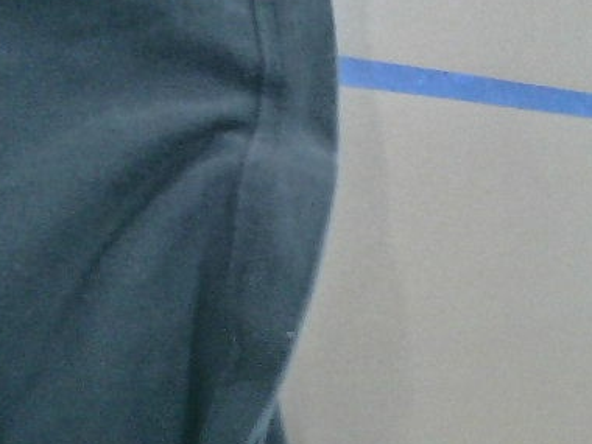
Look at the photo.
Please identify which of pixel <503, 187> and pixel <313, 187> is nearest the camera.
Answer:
Pixel <313, 187>.
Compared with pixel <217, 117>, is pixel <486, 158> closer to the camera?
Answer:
No
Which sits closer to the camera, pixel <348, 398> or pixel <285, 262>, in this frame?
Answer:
Pixel <285, 262>, I think.
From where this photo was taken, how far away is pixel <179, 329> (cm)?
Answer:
16.5 centimeters.
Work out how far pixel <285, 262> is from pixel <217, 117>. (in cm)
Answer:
4.2 centimeters
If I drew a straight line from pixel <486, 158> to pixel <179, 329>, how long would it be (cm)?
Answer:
I'd say 12.6 centimeters.
